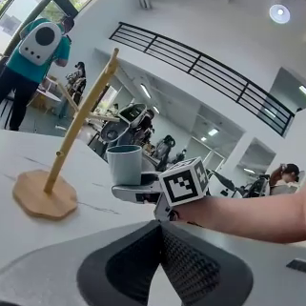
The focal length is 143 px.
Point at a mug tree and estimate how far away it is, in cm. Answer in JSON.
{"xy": [57, 159], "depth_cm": 26.9}
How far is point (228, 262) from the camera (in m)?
0.054
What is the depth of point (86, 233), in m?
0.272
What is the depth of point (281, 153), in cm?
284.5
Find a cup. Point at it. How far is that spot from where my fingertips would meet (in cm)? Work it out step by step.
Where the fingertips would meet: pixel (169, 217), depth ≈ 11.0 cm
Cup: pixel (124, 163), depth ≈ 28.9 cm
Ahead = object depth - fingertip depth = 28.9 - 11.0 = 17.9 cm
Right of the fingertips ≈ -8.0 cm
Down from the fingertips ≈ -2.8 cm
Total distance = √(ahead² + right² + down²) = √(17.9² + (-8.0)² + (-2.8)²) = 19.8 cm
